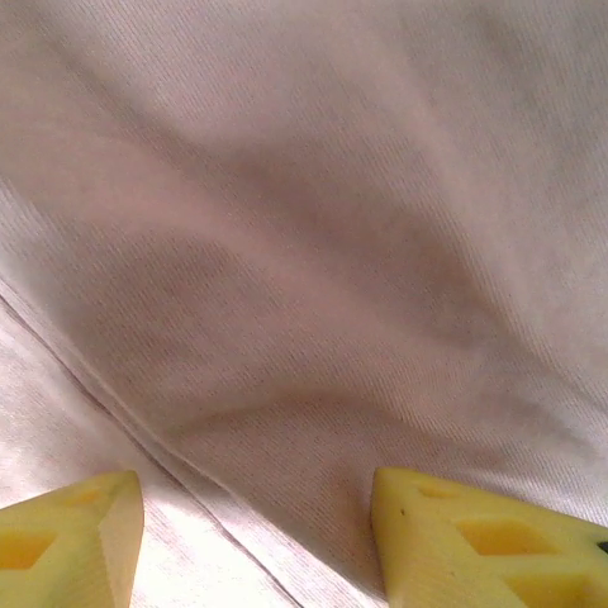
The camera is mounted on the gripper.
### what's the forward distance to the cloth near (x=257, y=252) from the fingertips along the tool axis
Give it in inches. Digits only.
0.7

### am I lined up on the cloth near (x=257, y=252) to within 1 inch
no

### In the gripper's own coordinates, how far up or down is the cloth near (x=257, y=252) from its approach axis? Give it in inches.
up by 1.6

